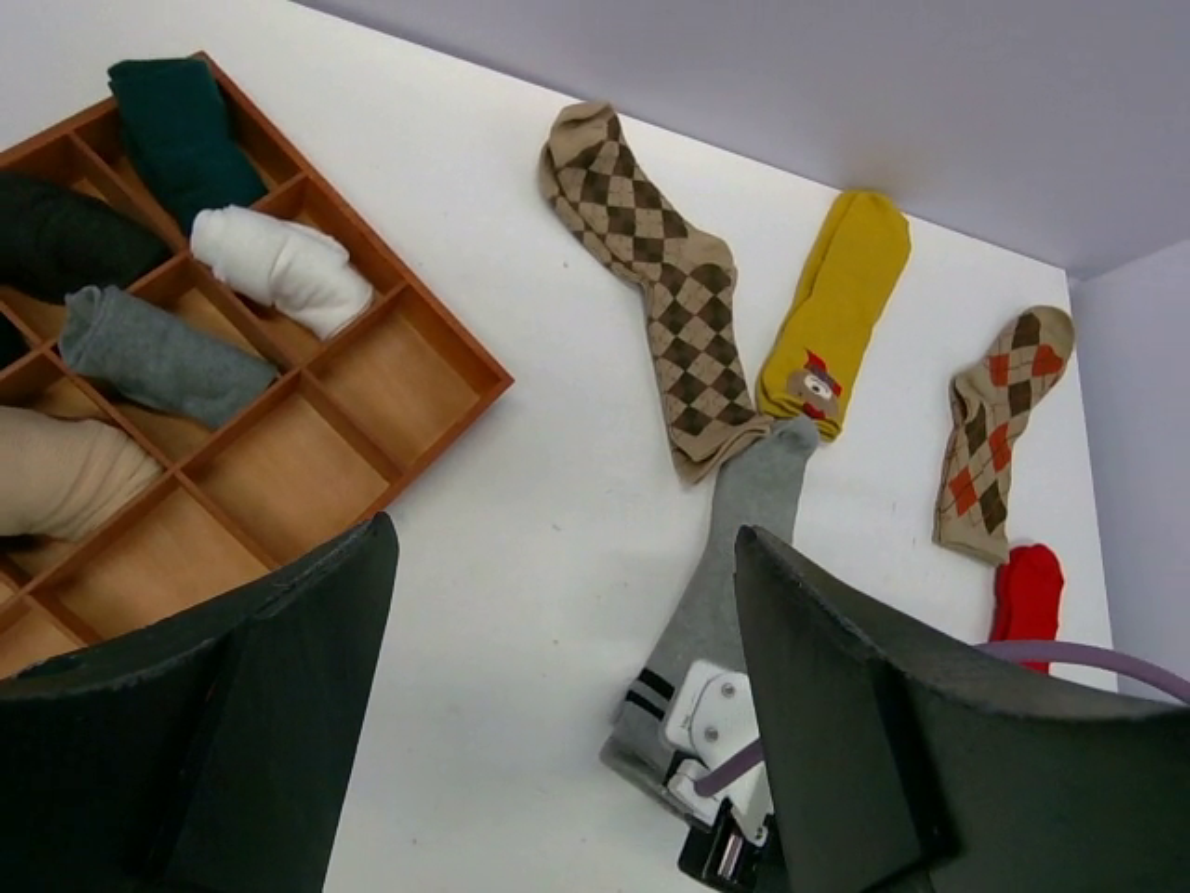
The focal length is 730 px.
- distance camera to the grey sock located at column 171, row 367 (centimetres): 36.9
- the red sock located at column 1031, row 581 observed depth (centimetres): 66.8
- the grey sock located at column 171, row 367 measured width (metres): 0.051
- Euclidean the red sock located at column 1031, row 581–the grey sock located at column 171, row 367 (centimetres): 70.9
